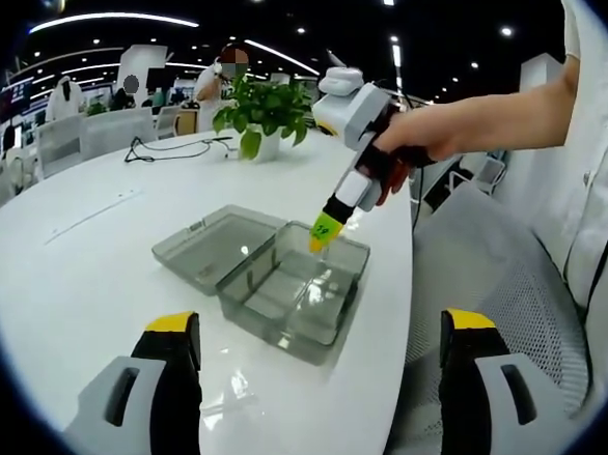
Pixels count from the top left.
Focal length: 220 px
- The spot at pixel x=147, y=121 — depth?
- Around 33.3 in.
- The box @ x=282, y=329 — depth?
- Around 6.4 in.
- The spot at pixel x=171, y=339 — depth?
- Around 2.7 in.
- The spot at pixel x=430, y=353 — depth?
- Around 7.3 in.
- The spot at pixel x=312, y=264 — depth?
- Around 11.8 in.
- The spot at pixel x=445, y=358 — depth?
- Around 2.6 in.
